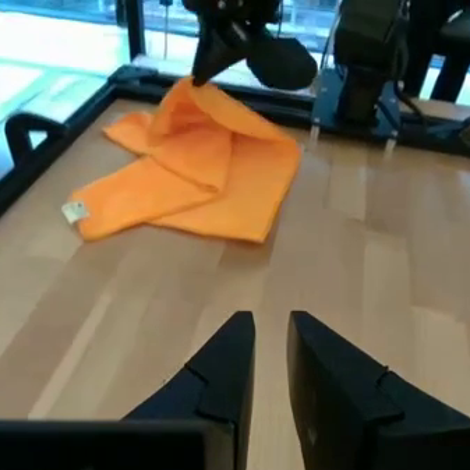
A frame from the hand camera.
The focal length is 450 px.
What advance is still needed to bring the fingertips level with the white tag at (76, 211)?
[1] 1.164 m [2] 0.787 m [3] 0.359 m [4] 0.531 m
[3] 0.359 m
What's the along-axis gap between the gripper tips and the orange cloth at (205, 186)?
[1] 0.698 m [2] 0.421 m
[2] 0.421 m
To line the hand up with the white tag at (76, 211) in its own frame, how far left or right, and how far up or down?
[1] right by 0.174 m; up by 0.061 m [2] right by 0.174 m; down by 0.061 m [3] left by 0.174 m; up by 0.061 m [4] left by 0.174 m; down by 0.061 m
[4] left by 0.174 m; down by 0.061 m
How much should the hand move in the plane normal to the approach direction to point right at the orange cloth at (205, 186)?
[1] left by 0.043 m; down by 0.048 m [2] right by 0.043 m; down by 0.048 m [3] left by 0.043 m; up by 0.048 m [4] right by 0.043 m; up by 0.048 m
[1] left by 0.043 m; down by 0.048 m
